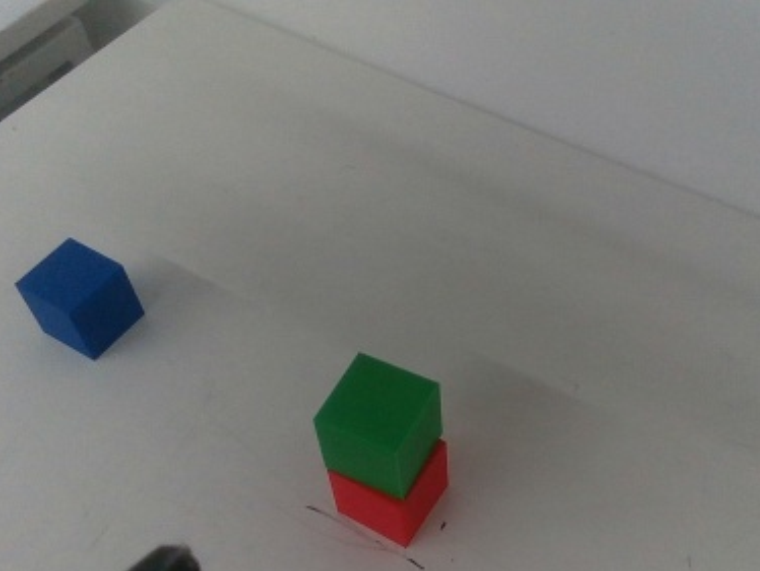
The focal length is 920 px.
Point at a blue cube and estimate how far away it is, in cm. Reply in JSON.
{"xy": [78, 297], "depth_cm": 59.7}
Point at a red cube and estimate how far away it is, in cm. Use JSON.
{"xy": [399, 517], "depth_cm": 51.3}
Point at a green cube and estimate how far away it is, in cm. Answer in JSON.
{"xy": [378, 421], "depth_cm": 47.0}
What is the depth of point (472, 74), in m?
0.76
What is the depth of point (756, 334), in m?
0.62
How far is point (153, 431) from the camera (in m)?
0.59
